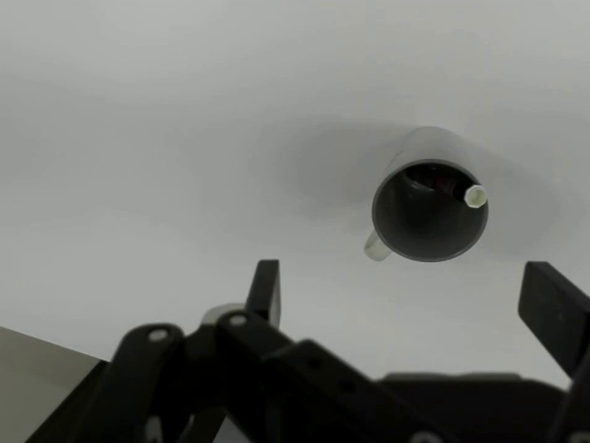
Give a pixel on a mug, and its distance along the optical axis in centimetres. If it isn't there, say "can't see it".
Answer: x=436, y=143, 36.3 cm
